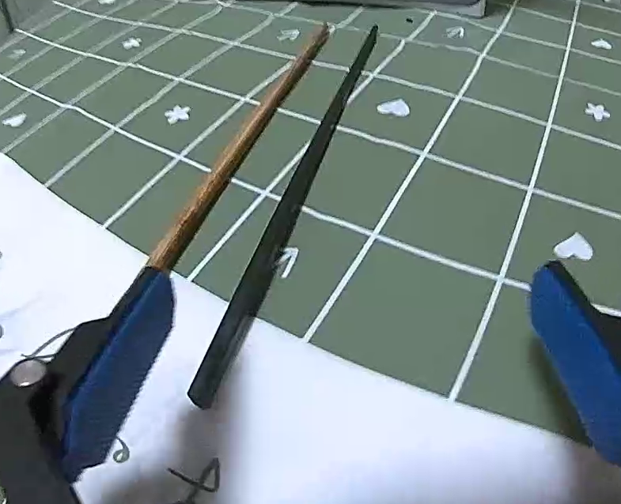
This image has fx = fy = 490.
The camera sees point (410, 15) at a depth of 297 mm.
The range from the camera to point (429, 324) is 152 mm.
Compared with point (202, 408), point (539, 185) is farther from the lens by 48 mm.
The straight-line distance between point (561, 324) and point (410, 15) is 265 mm.
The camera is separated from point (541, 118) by 215 mm.
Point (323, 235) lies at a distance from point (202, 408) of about 77 mm.
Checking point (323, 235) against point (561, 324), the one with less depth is point (561, 324).
